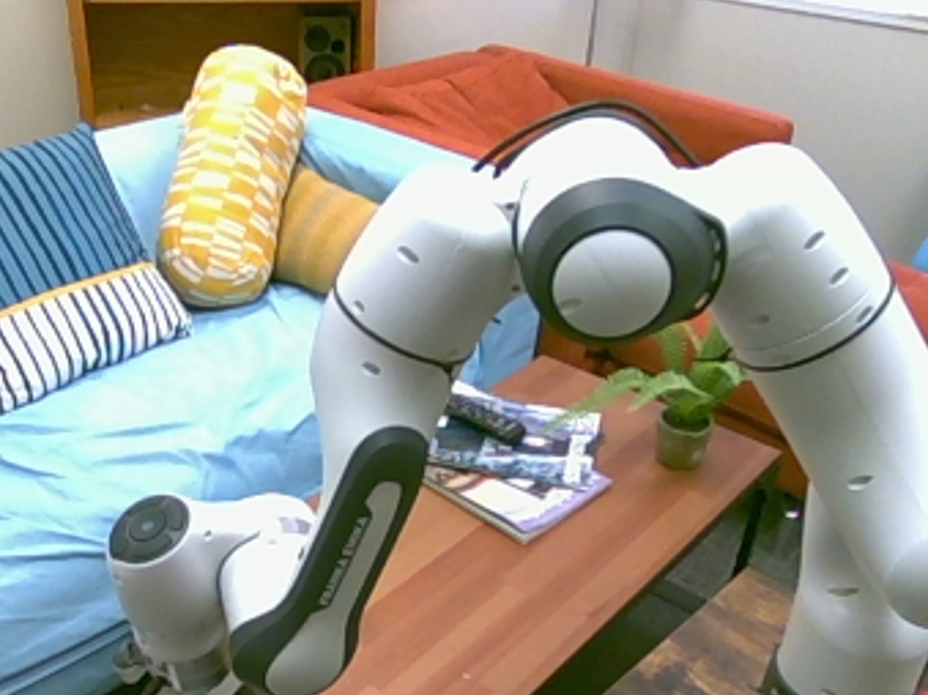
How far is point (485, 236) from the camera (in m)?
0.724
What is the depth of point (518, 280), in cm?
75.9
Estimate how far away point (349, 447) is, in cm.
77.7
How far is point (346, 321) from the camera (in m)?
0.766
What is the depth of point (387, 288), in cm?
74.4
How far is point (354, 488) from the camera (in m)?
0.776
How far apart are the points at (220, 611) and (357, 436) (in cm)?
23.9
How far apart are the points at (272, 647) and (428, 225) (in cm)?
33.3
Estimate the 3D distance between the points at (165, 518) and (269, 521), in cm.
8.6
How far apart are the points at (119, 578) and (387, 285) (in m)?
0.319
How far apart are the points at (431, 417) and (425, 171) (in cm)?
17.1
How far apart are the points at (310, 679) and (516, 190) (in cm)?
39.5
